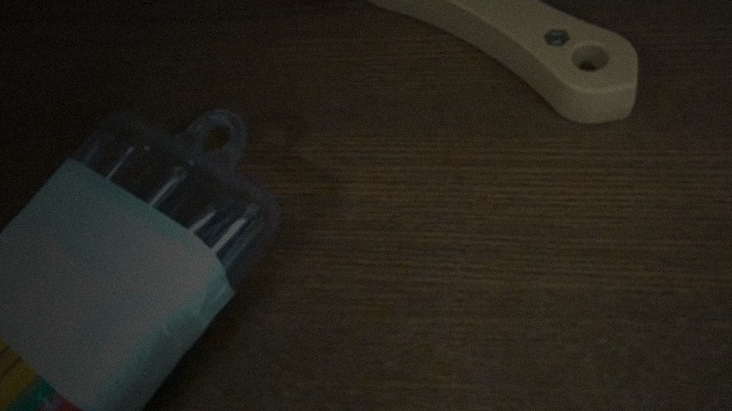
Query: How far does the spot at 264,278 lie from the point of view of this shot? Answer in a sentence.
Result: I'd estimate 20.4 cm.
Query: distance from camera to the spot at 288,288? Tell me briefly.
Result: Depth: 20.0 cm.
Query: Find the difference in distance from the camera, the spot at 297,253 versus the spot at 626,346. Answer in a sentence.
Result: I'd say 3.2 cm.
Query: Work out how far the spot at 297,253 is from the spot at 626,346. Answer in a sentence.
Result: I'd say 9.8 cm.
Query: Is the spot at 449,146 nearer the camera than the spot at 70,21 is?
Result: Yes
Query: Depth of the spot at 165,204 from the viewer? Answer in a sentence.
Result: I'd estimate 19.4 cm.
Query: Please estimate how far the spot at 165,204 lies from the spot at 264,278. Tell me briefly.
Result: Roughly 3.7 cm in a straight line.
